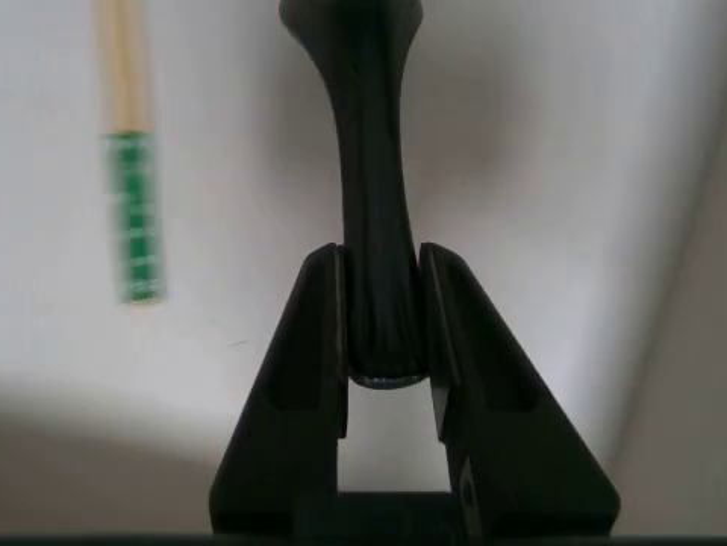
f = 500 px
If I'm looking through this camera, how far away is the drawer seen at x=576, y=228? approx. 8.4 in
If I'm looking through this camera, how far away is the chopsticks seen at x=131, y=167? approx. 8.5 in
If I'm looking through this camera, how far away is the spot at pixel x=229, y=82? approx. 8.0 in
